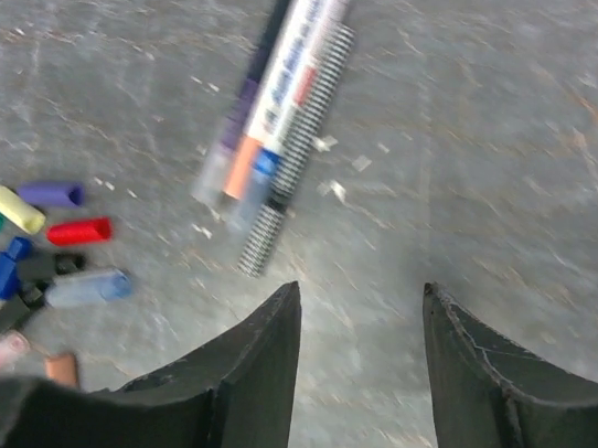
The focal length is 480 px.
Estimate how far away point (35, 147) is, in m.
0.260
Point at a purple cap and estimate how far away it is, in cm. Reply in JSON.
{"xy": [59, 193], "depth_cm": 24.5}
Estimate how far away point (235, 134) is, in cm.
23.8
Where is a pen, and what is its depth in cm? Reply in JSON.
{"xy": [209, 184], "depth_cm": 24.1}
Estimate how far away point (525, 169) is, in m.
0.225
